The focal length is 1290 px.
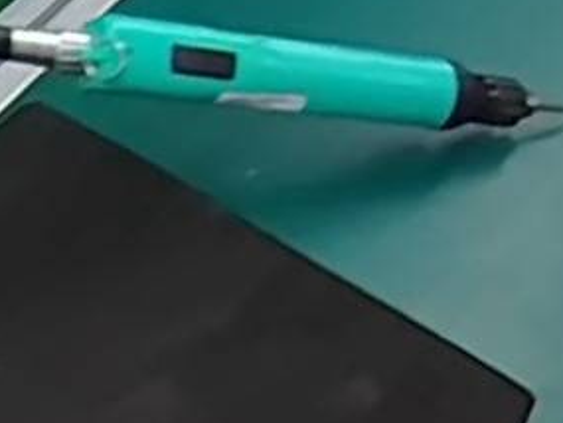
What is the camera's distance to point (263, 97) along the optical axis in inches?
19.94

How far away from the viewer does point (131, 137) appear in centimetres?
53.4

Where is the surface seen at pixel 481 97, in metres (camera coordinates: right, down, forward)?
(0.085, -0.049, 0.561)

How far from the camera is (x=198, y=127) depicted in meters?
0.504

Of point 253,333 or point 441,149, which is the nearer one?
point 253,333

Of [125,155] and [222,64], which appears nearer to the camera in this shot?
[222,64]

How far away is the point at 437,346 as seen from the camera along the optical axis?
1.652ft

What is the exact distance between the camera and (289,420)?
1.595 ft

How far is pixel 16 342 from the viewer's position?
48.2cm

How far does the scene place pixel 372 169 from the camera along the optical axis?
0.540 metres

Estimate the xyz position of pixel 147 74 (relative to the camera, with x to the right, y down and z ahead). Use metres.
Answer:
(-0.050, -0.051, 0.477)

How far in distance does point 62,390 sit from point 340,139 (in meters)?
0.154

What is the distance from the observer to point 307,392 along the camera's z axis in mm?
491

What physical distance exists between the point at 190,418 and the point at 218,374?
0.067 ft

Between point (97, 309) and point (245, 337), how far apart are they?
5.8 centimetres

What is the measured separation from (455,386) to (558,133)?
0.494 ft

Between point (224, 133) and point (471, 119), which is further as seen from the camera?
point (471, 119)

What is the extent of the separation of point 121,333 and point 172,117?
0.086m

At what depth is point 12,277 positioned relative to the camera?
49.4cm

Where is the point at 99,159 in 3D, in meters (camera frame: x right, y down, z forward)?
(-0.077, -0.022, 0.541)

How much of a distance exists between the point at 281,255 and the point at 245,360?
0.049m
